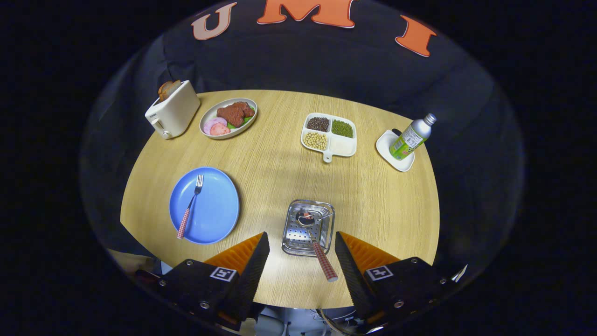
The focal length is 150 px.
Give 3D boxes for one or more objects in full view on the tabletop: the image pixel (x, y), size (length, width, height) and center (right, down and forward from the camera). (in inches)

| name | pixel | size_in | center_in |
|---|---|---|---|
| metal strainer tray | [296, 240] | [4.6, 3.7, 1.6] | [0.8, 5.2, 10.5] |
| blue plate | [214, 212] | [8.1, 8.0, 0.7] | [-8.9, 3.7, 11.5] |
| white divided dish | [337, 145] | [6.2, 5.7, 0.8] | [3.1, -3.2, 15.2] |

